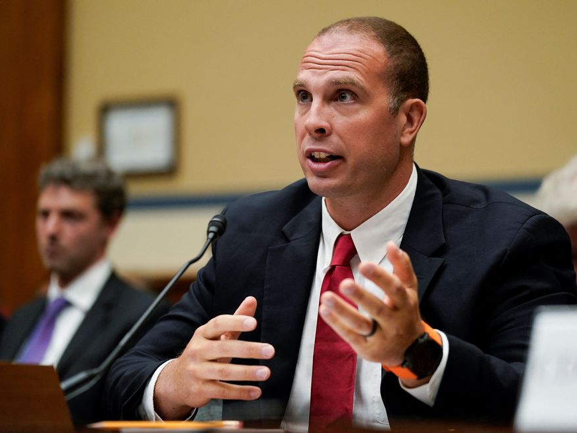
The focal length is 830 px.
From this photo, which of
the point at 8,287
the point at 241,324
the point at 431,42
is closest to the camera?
the point at 241,324

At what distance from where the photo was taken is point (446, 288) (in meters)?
1.85

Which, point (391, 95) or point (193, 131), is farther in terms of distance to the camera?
point (193, 131)

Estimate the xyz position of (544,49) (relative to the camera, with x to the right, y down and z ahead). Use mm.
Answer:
(1245, -810, 4012)

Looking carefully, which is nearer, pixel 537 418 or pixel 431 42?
pixel 537 418

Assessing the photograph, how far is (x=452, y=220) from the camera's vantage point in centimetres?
200

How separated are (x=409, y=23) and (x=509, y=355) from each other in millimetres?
2928

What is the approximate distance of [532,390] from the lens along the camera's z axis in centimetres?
101

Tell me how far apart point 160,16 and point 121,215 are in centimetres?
172

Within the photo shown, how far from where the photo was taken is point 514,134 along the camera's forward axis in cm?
408

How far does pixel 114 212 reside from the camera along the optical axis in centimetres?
384

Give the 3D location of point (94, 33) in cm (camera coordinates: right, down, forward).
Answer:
(-124, -117, 529)

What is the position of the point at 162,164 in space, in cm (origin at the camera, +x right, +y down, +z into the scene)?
(-75, -31, 497)

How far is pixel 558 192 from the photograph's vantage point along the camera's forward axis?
2.64 m

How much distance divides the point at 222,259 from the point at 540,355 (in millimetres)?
1197

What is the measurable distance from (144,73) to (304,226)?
3223mm

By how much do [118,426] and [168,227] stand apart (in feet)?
11.7

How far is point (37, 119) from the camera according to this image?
17.5 ft

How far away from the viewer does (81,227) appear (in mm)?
3709

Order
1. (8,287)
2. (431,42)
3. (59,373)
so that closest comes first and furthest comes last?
1. (59,373)
2. (431,42)
3. (8,287)

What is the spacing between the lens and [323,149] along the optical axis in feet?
6.41

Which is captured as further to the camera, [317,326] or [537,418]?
[317,326]

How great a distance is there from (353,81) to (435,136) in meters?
2.37
